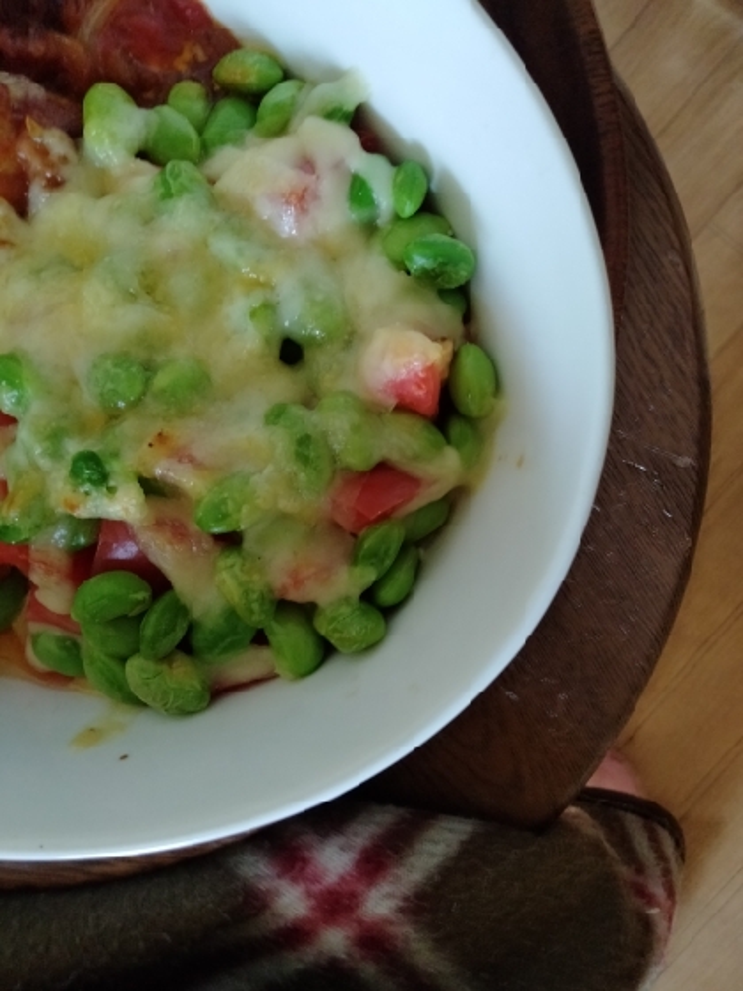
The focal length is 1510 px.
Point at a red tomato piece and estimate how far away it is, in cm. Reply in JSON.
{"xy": [372, 496], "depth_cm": 29.6}
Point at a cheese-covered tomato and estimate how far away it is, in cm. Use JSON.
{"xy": [404, 368], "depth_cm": 29.1}
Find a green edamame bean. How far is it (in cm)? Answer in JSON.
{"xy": [303, 448], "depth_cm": 29.0}
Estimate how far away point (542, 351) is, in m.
0.281
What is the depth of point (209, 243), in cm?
30.5
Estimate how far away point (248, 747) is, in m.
0.287
